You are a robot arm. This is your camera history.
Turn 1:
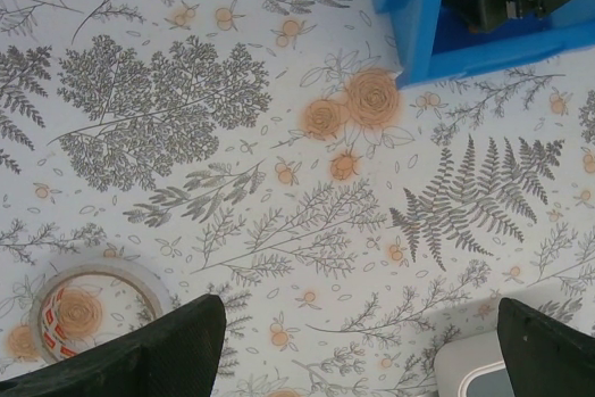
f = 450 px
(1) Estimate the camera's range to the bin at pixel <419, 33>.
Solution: 25.2 cm
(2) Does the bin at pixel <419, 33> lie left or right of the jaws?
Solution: right
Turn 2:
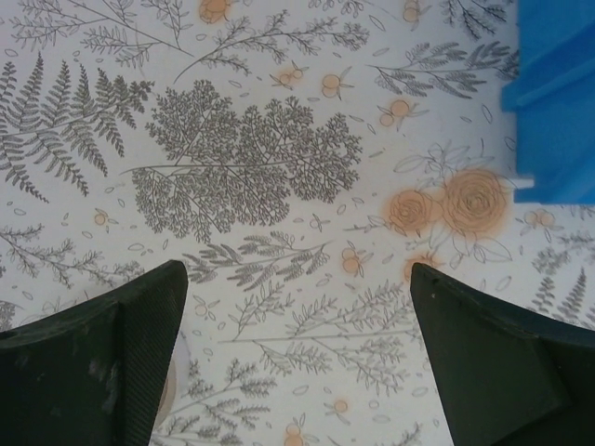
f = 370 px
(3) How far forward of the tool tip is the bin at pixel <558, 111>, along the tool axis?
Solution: 8.4 cm
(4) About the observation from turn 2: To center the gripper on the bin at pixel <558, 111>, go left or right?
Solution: right
